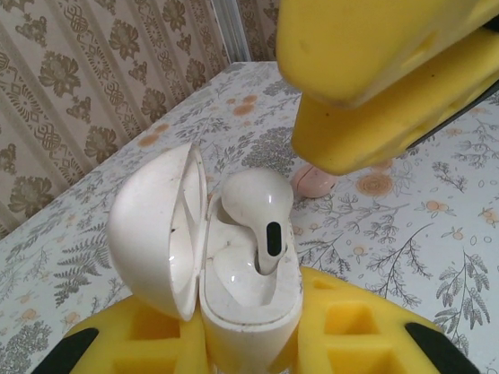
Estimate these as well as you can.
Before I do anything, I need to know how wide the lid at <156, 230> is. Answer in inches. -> Maybe 0.8in.
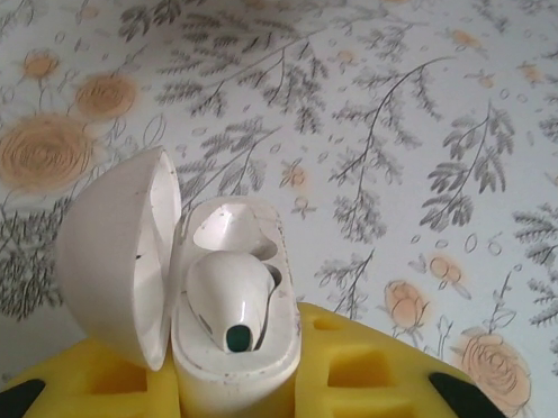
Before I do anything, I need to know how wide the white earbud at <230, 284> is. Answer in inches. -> Maybe 0.5in.
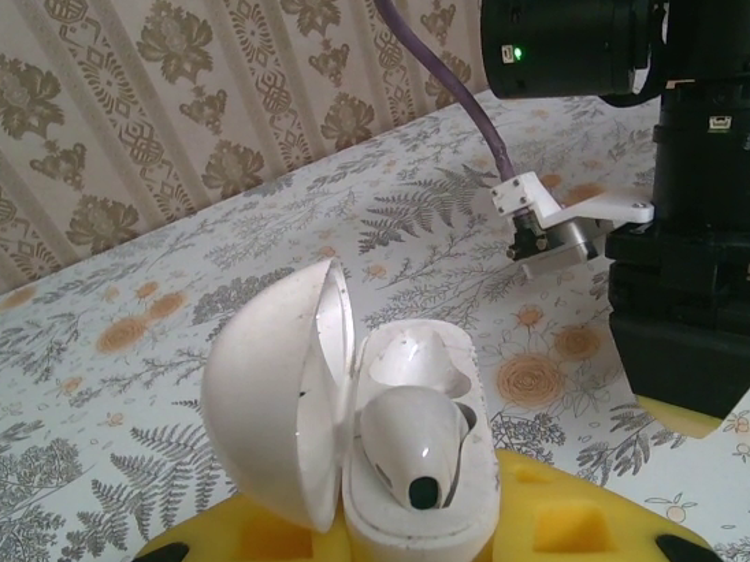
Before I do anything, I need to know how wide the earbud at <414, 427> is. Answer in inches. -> Maybe 0.5in.
